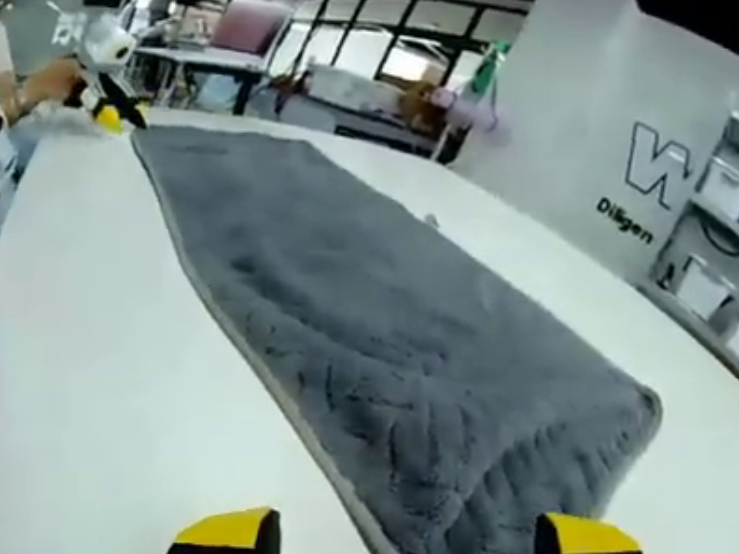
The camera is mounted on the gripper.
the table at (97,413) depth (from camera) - 0.12 m.
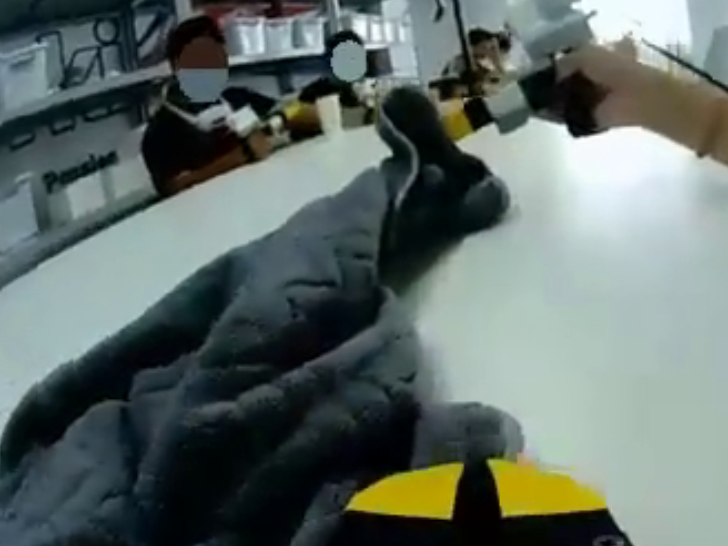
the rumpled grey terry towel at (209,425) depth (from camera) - 0.13 m.
